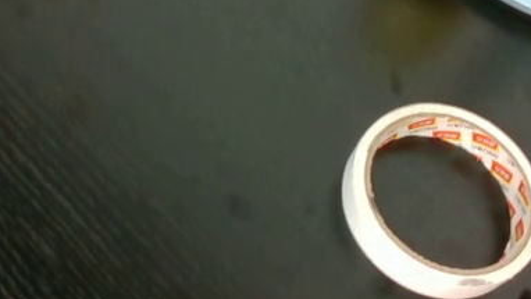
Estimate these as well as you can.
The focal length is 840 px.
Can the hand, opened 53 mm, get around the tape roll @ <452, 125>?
nope
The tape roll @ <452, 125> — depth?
398 mm
